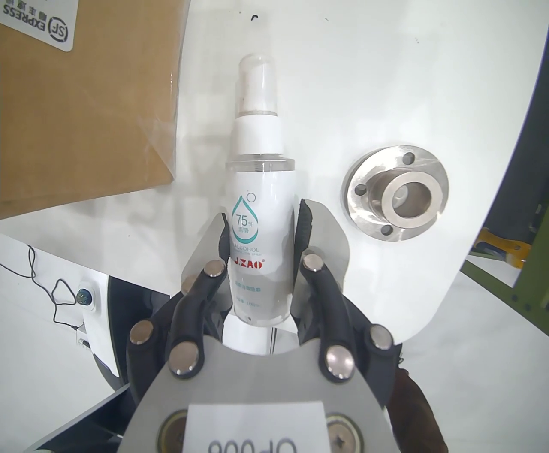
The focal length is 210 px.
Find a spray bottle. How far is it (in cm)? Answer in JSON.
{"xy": [260, 176], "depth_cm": 9.9}
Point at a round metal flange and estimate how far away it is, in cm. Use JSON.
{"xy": [401, 198], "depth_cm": 11.5}
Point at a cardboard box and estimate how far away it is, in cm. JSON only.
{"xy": [88, 117], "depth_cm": 7.8}
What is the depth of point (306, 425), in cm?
5.2
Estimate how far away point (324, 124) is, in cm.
12.1
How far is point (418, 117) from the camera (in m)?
0.111
